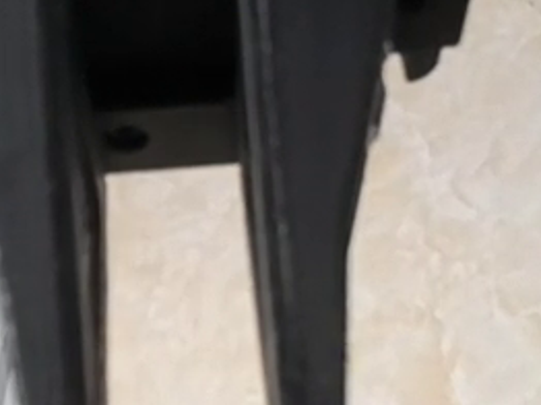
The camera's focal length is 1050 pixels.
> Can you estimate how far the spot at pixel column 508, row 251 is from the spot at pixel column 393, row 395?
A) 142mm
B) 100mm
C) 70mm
C
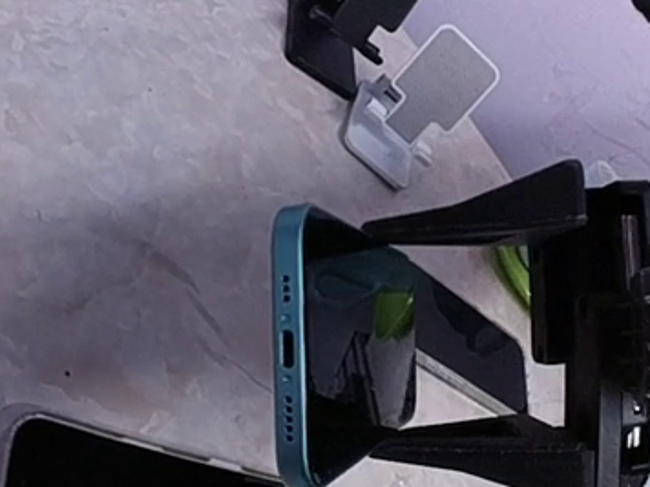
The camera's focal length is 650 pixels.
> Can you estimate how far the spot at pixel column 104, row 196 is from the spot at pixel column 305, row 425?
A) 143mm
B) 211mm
B
